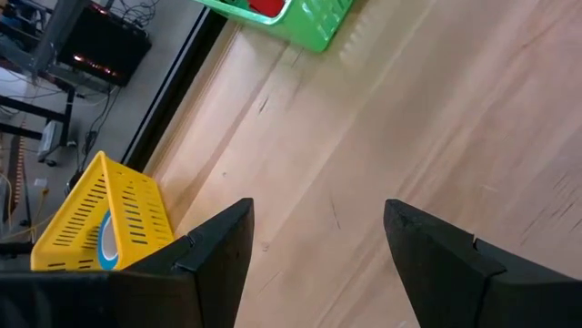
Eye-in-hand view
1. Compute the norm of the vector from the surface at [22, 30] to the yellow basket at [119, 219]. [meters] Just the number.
3.35
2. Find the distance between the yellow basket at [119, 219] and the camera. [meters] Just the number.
0.22
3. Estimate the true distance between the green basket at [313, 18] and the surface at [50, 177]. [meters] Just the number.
3.88
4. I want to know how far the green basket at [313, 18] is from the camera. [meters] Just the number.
0.18
